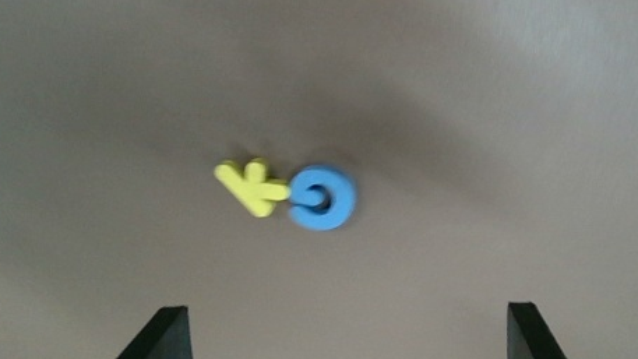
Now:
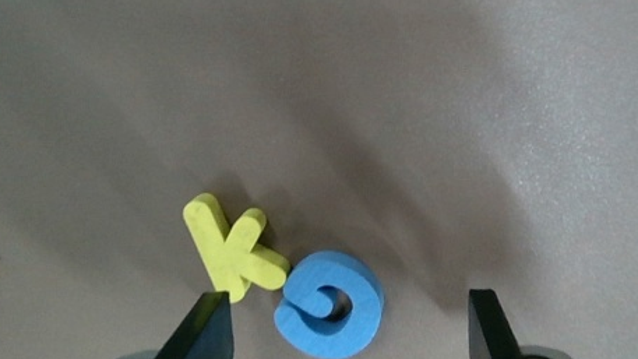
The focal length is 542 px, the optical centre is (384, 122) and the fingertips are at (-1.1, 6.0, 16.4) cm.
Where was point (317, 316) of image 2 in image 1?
[313, 205]
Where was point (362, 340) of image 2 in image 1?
[346, 211]
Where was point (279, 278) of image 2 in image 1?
[286, 191]
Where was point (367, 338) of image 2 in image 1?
[349, 210]
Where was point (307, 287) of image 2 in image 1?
[302, 190]
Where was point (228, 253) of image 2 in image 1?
[249, 187]
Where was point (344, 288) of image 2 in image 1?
[323, 183]
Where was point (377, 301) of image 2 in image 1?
[342, 183]
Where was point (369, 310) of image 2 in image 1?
[339, 190]
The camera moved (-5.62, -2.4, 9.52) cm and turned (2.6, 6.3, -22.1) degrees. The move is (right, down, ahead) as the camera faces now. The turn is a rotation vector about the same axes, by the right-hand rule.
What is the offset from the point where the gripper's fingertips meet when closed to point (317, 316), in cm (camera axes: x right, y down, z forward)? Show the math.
Match in image 1: (313, 205)
Lens distortion: small
Without the rotation = (313, 205) rotated by (-2.6, -6.3, 22.1) degrees = (220, 187)
Shift in y = 187 - 316 = -129 px
Pixels from centre = 187 - 122 = 65 px
Depth = (focal length * move down - pixels from centre * move ahead) / shift = (542 * (-2.4) - 65 * 9.52) / (-129) = (-1300.8 - 618.8) / (-129) = -1919.6 / (-129) = 14.9 cm
Right of the camera = (x - centre x) * depth / focal length = (317 - 384) * 14.9 / 542 = -1.8 cm
Down from the camera = (y - centre y) * depth / focal length = (316 - 122) * 14.9 / 542 = 5.3 cm
Offset = (right, down, depth) - fingertips = (-1.8, 5.3, 14.9) - (-1.1, 6.0, 16.4) = (-0.7, -0.7, -1.5) cm
Would closing now pinch that exact spot? yes
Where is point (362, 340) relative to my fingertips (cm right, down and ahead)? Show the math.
Match in image 1: (346, 211)
Lens distortion: small
Without the rotation = (346, 211) rotated by (-2.6, -6.3, 22.1) degrees = (250, 205)
Shift in y = 205 - 340 = -135 px
Pixels from centre = 205 - 122 = 83 px
Depth = (focal length * move down - pixels from centre * move ahead) / shift = (542 * (-2.4) - 83 * 9.52) / (-135) = (-1300.8 - 790.16) / (-135) = -2090.96 / (-135) = 15.5 cm
Right of the camera = (x - centre x) * depth / focal length = (362 - 384) * 15.5 / 542 = -0.6 cm
Down from the camera = (y - centre y) * depth / focal length = (340 - 122) * 15.5 / 542 = 6.2 cm
Offset = (right, down, depth) - fingertips = (-0.6, 6.2, 15.5) - (-1.1, 6.0, 16.4) = (0.5, 0.2, -0.9) cm
Would closing now pinch that exact spot? yes
